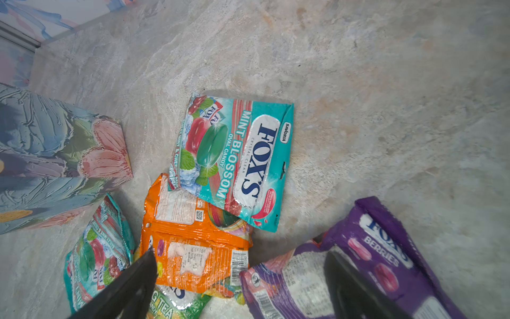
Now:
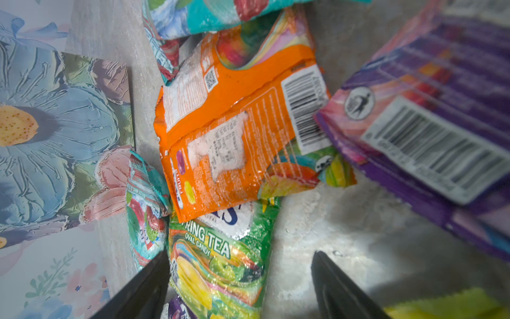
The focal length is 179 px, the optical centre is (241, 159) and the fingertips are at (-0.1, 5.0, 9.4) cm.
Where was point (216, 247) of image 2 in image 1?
[163, 309]
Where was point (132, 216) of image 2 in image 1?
[90, 253]
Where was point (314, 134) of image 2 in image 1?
[238, 278]
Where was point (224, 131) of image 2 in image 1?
[196, 250]
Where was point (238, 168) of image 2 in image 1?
[197, 275]
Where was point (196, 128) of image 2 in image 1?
[180, 235]
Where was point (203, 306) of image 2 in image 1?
out of view
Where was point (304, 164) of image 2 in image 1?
[229, 289]
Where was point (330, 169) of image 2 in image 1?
[239, 295]
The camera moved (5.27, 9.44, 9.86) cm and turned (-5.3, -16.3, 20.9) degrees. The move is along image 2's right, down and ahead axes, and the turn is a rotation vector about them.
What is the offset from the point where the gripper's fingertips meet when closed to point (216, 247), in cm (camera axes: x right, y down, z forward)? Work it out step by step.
Match in image 1: (163, 309)
Lens distortion: small, but non-square pixels can throw off triangulation
Depth by eye ≈ 14.1 cm
Right of the camera ≈ -2.0 cm
Down from the camera ≈ 6.5 cm
Offset = (right, down, depth) - fingertips = (-2.0, 6.5, 14.1) - (-0.1, 5.0, 9.4) = (-1.9, 1.5, 4.7) cm
Between the fingers? no
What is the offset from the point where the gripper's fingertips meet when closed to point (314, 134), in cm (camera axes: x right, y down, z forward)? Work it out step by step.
Match in image 1: (238, 278)
Lens distortion: small, but non-square pixels can throw off triangulation
Depth by eye ≈ 8.4 cm
Right of the camera = (x - centre x) * depth / focal length = (314 - 241) * 8.4 / 179 = 3.4 cm
Down from the camera = (y - centre y) * depth / focal length = (134 - 159) * 8.4 / 179 = -1.2 cm
Offset = (right, down, depth) - fingertips = (3.4, -1.2, 8.4) - (-0.1, 5.0, 9.4) = (3.5, -6.2, -1.0) cm
Between the fingers? no
